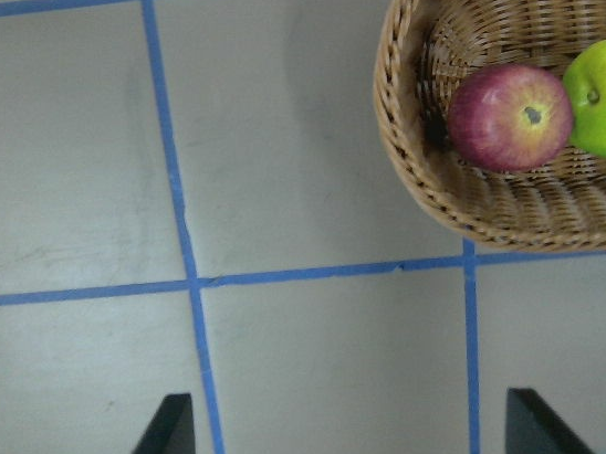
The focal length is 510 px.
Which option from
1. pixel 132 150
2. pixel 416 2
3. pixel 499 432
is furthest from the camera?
pixel 499 432

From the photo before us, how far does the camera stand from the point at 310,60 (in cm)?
39.4

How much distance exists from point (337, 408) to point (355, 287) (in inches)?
4.60

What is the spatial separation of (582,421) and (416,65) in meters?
0.351

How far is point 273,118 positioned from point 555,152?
0.674 feet

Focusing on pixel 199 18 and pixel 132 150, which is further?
pixel 132 150

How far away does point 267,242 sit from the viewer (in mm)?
431

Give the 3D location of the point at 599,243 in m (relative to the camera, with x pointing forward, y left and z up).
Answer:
(0.360, -0.209, -0.012)

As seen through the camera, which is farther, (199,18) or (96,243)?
(96,243)

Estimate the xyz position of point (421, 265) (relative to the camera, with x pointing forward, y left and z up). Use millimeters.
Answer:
(432, -100, -33)

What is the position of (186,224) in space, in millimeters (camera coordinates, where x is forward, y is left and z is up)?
(430, 97, 2)

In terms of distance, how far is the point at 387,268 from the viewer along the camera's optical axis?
434mm

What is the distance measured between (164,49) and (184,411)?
0.328 metres

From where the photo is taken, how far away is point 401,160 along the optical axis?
343 millimetres

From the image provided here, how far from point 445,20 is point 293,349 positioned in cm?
29.6

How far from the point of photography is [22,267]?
0.444m

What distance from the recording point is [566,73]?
35.7 centimetres

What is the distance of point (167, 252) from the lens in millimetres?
436

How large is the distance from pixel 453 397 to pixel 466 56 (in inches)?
11.49

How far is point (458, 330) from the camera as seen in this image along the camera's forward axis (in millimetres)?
446

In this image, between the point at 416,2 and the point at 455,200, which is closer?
the point at 416,2

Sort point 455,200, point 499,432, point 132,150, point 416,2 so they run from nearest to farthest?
point 416,2
point 455,200
point 132,150
point 499,432

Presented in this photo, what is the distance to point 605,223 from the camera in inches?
14.33
